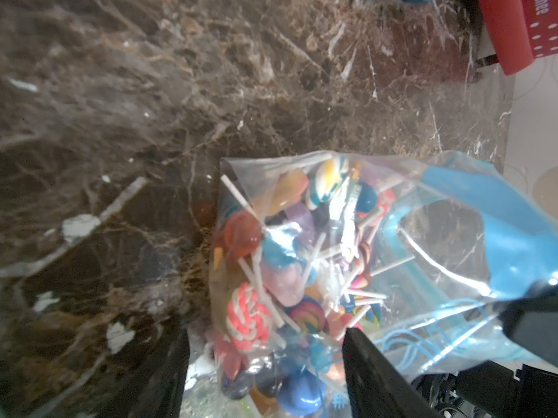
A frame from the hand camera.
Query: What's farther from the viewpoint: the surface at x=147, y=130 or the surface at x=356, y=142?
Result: I'd go with the surface at x=356, y=142.
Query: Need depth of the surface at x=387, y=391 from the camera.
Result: Around 6.7 cm.
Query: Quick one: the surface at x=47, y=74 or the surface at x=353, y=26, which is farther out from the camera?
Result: The surface at x=353, y=26, it's more distant.
